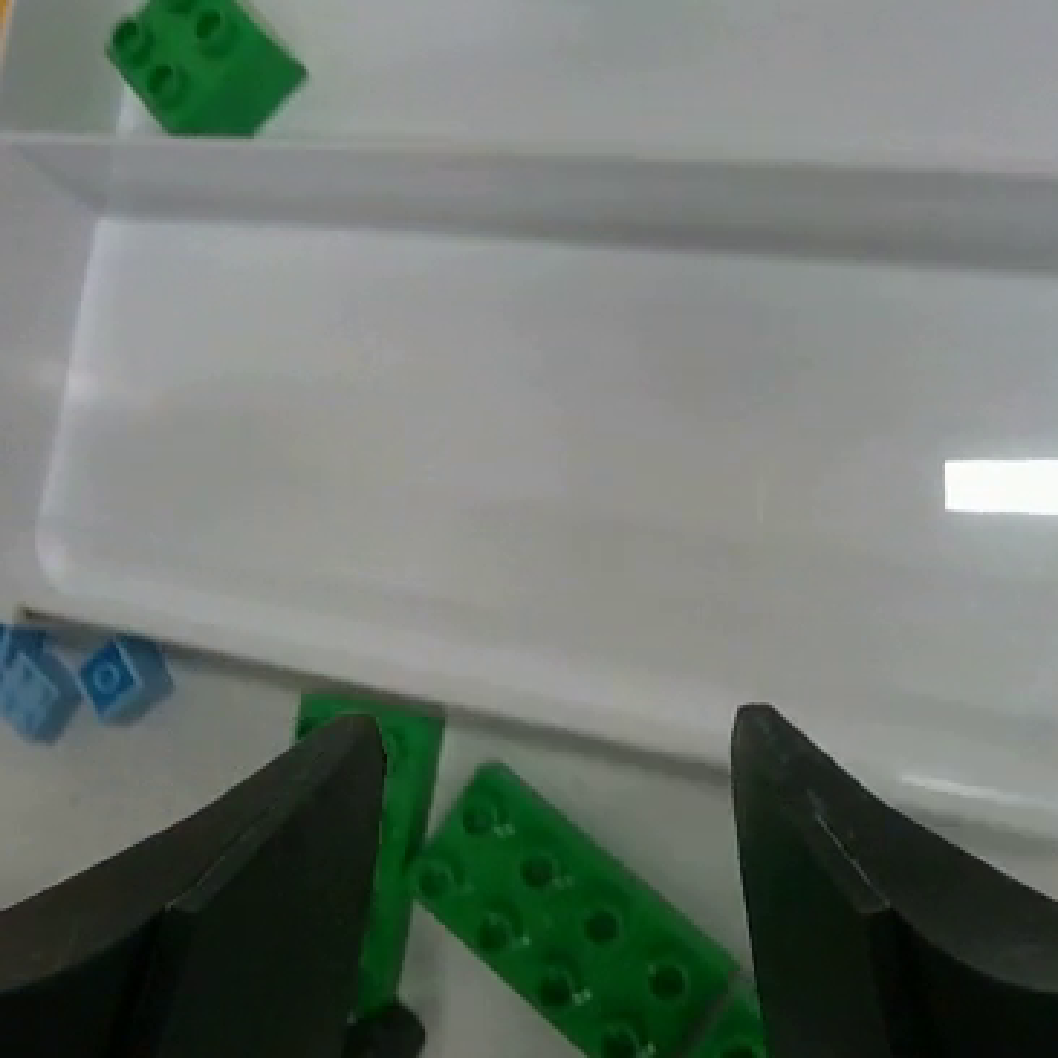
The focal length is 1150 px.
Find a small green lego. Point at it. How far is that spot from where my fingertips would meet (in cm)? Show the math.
Where the fingertips would meet: pixel (555, 734), depth ≈ 14.9 cm
Small green lego: pixel (195, 56), depth ≈ 25.5 cm
Forward = object depth - fingertip depth = 25.5 - 14.9 = 10.6 cm
Right of the fingertips ≈ -8.5 cm
Down from the fingertips ≈ -13.8 cm
Distance = sqrt(forward^2 + right^2 + down^2) = sqrt(10.6^2 + (-8.5)^2 + (-13.8)^2) = 19.4 cm
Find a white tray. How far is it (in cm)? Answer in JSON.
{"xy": [784, 316], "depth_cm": 22.3}
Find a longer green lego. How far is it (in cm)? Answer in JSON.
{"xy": [411, 735], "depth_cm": 23.7}
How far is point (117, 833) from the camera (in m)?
0.269
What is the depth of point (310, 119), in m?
0.265
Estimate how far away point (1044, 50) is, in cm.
21.0
